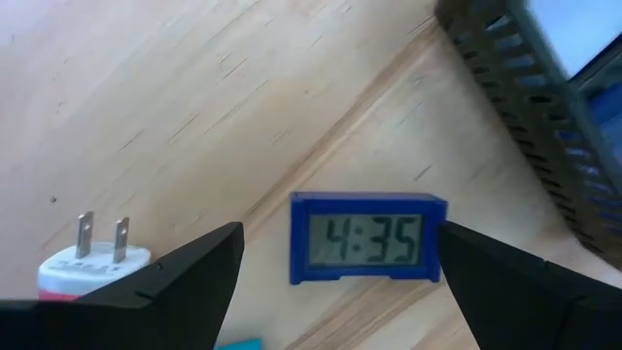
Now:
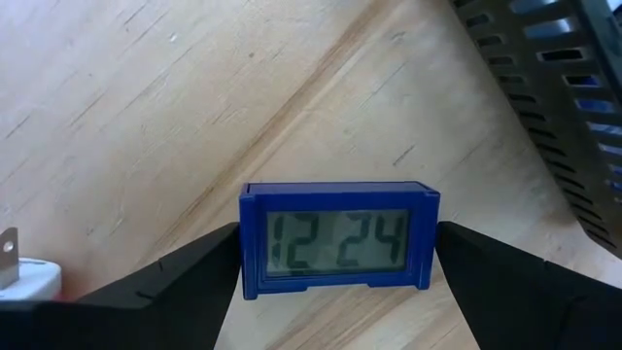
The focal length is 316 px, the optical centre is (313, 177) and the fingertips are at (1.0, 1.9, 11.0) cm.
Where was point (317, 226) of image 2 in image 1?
[349, 226]
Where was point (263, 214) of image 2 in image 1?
[307, 215]
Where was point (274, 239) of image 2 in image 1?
[315, 236]
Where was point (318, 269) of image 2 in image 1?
[349, 262]
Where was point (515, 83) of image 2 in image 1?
[512, 117]
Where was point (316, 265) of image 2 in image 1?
[348, 259]
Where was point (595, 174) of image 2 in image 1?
[574, 188]
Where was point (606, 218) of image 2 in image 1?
[593, 228]
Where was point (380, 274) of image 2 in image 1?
[399, 268]
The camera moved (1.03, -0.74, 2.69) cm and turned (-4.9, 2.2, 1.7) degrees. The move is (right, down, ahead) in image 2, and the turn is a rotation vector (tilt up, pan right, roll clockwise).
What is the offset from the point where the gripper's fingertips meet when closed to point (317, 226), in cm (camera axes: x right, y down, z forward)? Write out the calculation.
Same point in image 1: (349, 226)
Lens distortion: small
Corrected for the turn = (349, 226) rotated by (4.9, -2.2, -1.7) degrees = (337, 198)
Shift in y = 198 - 226 = -28 px
Pixels from centre = 198 - 177 = 21 px
Depth = (focal length * move down - pixels from centre * move ahead) / shift = (316 * (-0.74) - 21 * 2.69) / (-28) = (-233.84 - 56.49) / (-28) = -290.33 / (-28) = 10.4 cm
Right of the camera = (x - centre x) * depth / focal length = (317 - 313) * 10.4 / 316 = 0.1 cm
Down from the camera = (y - centre y) * depth / focal length = (226 - 177) * 10.4 / 316 = 1.6 cm
Offset = (right, down, depth) - fingertips = (0.1, 1.6, 10.4) - (1.0, 1.9, 11.0) = (-0.9, -0.3, -0.6) cm
Would closing now pinch that exact spot? yes
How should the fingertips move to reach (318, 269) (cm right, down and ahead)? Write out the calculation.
Same point in image 1: (349, 262)
Lens distortion: small
Corrected for the turn = (349, 262) rotated by (4.9, -2.2, -1.7) degrees = (338, 232)
Shift in y = 232 - 269 = -37 px
Pixels from centre = 232 - 177 = 55 px
Depth = (focal length * move down - pixels from centre * move ahead) / shift = (316 * (-0.74) - 55 * 2.69) / (-37) = (-233.84 - 147.95) / (-37) = -381.79 / (-37) = 10.3 cm
Right of the camera = (x - centre x) * depth / focal length = (318 - 313) * 10.3 / 316 = 0.2 cm
Down from the camera = (y - centre y) * depth / focal length = (269 - 177) * 10.3 / 316 = 3.0 cm
Offset = (right, down, depth) - fingertips = (0.2, 3.0, 10.3) - (1.0, 1.9, 11.0) = (-0.8, 1.1, -0.7) cm
Would closing now pinch that exact spot? yes
